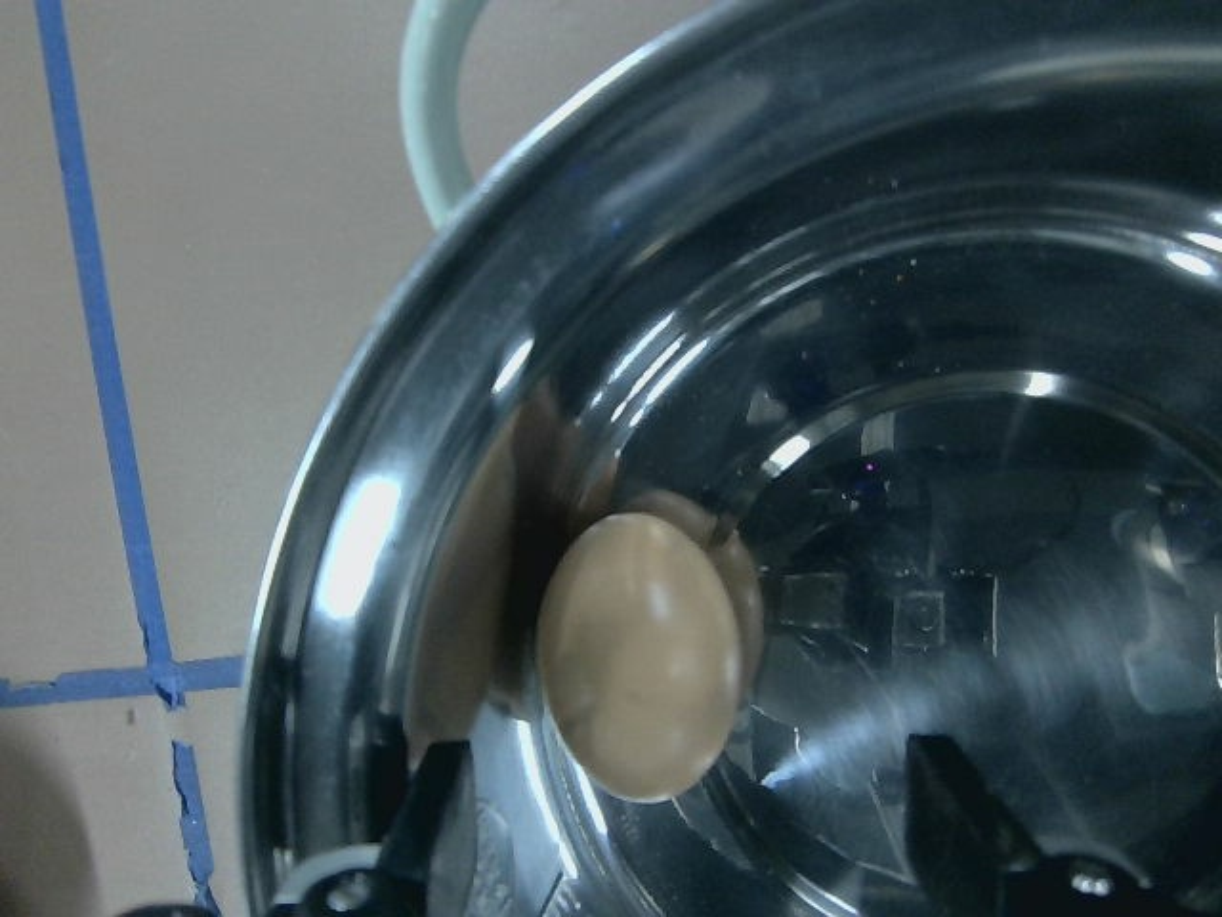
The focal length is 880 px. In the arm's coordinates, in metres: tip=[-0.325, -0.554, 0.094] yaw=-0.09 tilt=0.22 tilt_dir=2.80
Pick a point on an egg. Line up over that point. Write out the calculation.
Egg: at (638, 650)
Spot straight below the gripper: (698, 736)
Gap right in the picture ≈ -0.012 m
Gap up in the picture ≈ 0.018 m
Picture right, in the arm's axes = (cos(yaw), sin(yaw)) = (cos(-0.09), sin(-0.09)) = (0.996, -0.090)
Picture up, in the arm's axes = (-sin(yaw), cos(yaw)) = (0.090, 0.996)
Move = gap right × picture right + gap up × picture up = -0.012 × (0.996, -0.090) + 0.018 × (0.090, 0.996) = (-0.010, 0.019) m
Goal = tip + move = (-0.325, -0.554) + (-0.010, 0.019) = (-0.335, -0.535) m
Length of the move = √((-0.010)² + 0.019²) = 0.021 m
Lined up before the move (within 0.02 m)? 0.021 ≥ 0.02, so no
